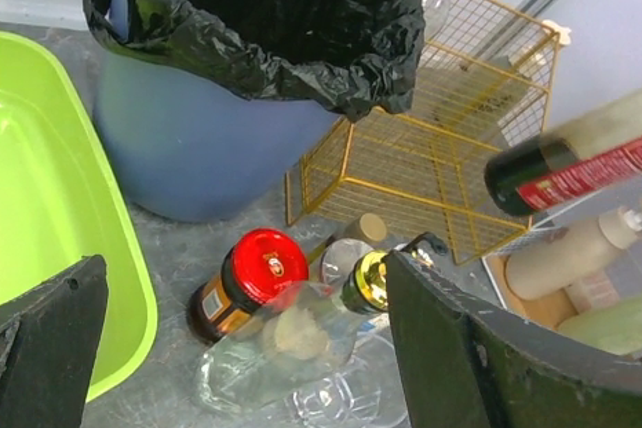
Of the two upright gridlines in a rule-of-thirds overlay, which one, right or left, is closer to the bottle at (624, 139)?
Answer: right
To separate the red-lidded jar from the bottle at (624, 139) by inserting the gripper between them, on which side of the bottle at (624, 139) does it enter in the image, right or left?
Answer: left
Sweeping your gaze up the frame from its lower edge, which would you notice first, the bottle at (624, 139) or the red-lidded jar?
Answer: the red-lidded jar
